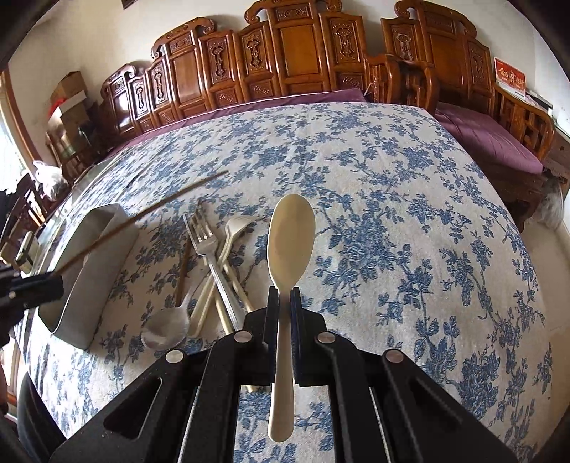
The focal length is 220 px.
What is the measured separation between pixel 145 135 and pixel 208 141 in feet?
4.016

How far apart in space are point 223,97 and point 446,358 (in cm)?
141.0

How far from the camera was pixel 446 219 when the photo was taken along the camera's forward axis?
0.640 ft

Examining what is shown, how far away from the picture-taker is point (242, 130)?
1.448 ft

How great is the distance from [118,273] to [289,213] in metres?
0.251

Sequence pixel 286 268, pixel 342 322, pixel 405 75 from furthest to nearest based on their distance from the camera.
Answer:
pixel 405 75, pixel 342 322, pixel 286 268

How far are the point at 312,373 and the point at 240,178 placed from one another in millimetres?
287

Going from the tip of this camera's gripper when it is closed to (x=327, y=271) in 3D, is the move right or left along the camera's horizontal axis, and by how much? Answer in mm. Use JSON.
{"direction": "right", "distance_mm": 37}

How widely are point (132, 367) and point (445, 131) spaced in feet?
2.070

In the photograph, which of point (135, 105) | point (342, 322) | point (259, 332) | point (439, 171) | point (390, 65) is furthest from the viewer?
point (135, 105)

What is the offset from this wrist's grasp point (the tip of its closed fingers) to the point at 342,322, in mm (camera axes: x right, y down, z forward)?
(44, 26, 27)

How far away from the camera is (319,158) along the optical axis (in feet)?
1.002

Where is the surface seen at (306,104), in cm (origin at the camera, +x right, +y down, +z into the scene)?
(5.9, -35.4, 49.2)

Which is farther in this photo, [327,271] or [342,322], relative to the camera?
[327,271]

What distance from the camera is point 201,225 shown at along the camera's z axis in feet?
0.840

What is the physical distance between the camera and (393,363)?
0.062 m

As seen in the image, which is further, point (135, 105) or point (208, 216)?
point (135, 105)

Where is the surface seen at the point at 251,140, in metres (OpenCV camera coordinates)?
(-0.061, -0.192, 0.389)

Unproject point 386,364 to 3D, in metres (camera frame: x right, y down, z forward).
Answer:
(0.036, 0.044, 0.062)

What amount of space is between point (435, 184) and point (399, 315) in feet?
0.622

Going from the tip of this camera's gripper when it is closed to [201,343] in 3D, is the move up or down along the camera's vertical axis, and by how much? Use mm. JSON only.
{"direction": "down", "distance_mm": 51}

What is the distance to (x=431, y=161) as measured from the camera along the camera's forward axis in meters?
0.264

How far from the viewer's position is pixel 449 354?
0.381 ft

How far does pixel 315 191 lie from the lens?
0.842 feet

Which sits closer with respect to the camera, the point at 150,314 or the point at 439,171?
the point at 150,314

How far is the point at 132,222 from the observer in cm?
26.6

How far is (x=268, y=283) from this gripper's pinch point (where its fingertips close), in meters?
0.063
